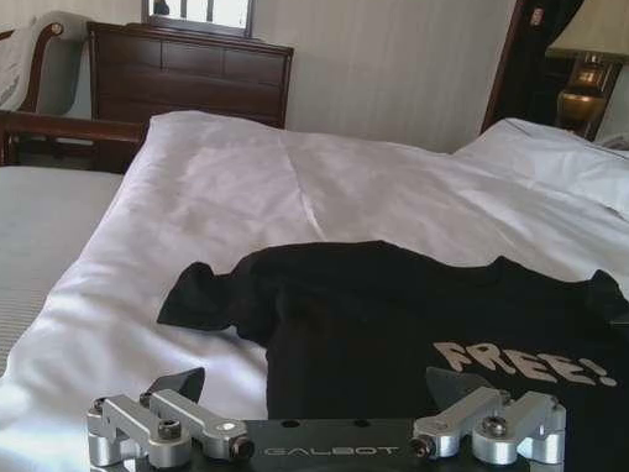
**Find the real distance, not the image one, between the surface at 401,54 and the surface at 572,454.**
350 cm.

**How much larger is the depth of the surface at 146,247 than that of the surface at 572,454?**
22 cm.

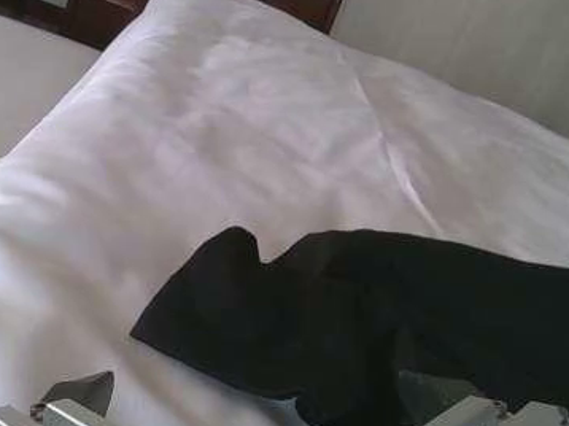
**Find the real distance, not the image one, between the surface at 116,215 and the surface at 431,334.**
18 cm.

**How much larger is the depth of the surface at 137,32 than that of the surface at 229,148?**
42 cm.

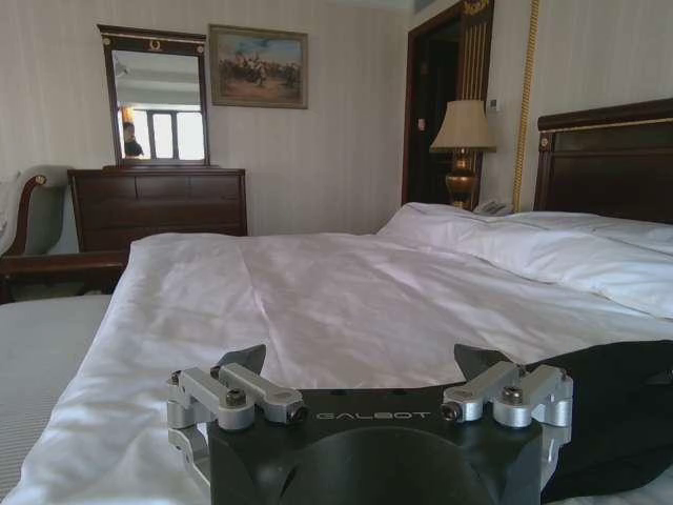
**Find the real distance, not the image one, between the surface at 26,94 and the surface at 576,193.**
365 cm.

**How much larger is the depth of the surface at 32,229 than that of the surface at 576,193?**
35 cm.

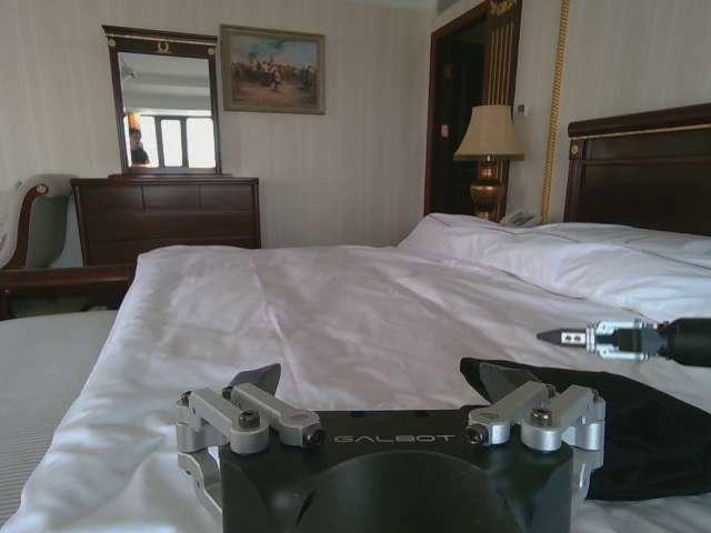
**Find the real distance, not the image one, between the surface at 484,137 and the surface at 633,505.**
248 cm.

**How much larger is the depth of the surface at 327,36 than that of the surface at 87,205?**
72 cm.

